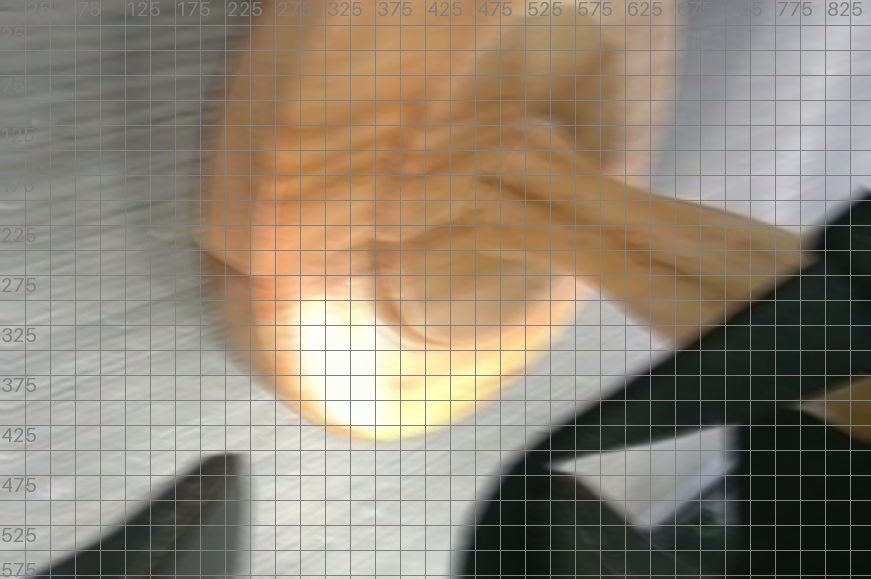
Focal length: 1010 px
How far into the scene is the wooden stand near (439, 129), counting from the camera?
21.6 cm
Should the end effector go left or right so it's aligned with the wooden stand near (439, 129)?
Right
